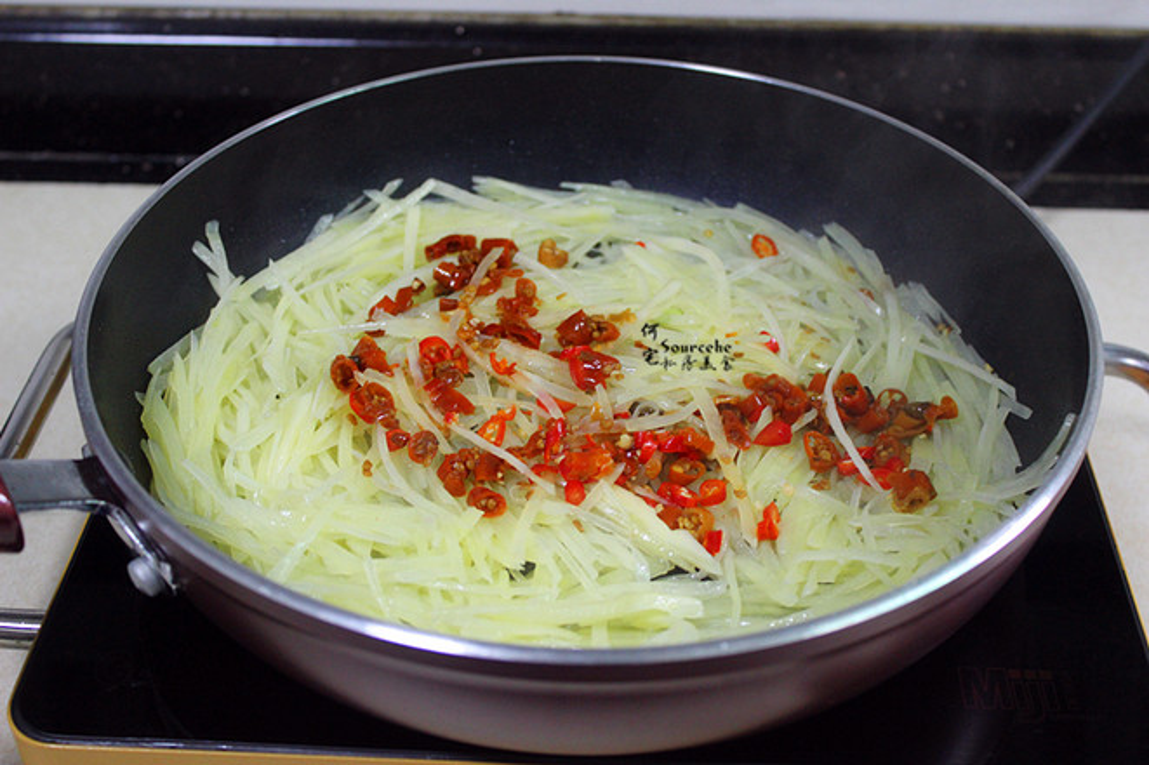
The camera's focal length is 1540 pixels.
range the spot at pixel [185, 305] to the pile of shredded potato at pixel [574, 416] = 13 centimetres.
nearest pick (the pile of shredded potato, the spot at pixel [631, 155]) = The pile of shredded potato.
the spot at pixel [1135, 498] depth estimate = 49 centimetres.
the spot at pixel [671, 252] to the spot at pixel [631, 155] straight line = 5 centimetres.
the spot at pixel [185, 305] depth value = 47 centimetres.
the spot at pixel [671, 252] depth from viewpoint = 50 centimetres.
